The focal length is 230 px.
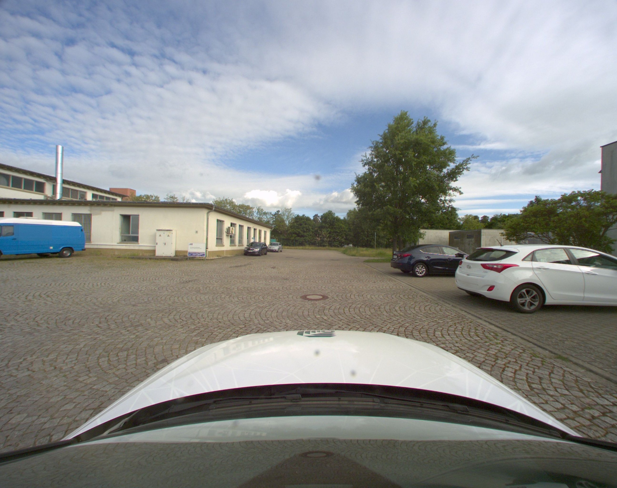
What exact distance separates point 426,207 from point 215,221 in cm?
1697

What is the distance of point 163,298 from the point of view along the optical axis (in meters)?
6.07

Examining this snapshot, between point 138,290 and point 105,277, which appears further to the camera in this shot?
point 105,277

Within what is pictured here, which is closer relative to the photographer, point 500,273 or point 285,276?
point 500,273

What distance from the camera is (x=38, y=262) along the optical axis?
1231cm

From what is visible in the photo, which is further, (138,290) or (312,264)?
(312,264)

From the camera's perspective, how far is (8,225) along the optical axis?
12.8m

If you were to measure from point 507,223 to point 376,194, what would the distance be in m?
8.12

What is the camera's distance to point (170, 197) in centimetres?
7116

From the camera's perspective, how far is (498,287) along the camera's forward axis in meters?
5.05

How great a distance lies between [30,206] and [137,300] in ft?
74.1

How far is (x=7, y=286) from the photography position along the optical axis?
700 centimetres

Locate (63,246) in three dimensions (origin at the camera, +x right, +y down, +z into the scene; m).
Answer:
(-16.47, 0.29, 15.28)

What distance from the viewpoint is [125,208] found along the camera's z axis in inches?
719

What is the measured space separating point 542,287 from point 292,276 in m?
7.79

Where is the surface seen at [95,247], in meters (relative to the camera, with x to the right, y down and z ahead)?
(-17.25, 0.36, 18.35)

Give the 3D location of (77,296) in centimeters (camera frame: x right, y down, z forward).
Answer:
(-637, 143, 627)

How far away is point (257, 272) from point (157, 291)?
15.1ft

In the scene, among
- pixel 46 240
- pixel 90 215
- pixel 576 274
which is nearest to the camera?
pixel 576 274

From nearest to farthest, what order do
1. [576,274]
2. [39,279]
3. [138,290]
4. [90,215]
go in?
1. [576,274]
2. [138,290]
3. [39,279]
4. [90,215]

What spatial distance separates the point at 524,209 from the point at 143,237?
2596 cm

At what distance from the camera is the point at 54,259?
1369 centimetres

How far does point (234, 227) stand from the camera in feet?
80.7
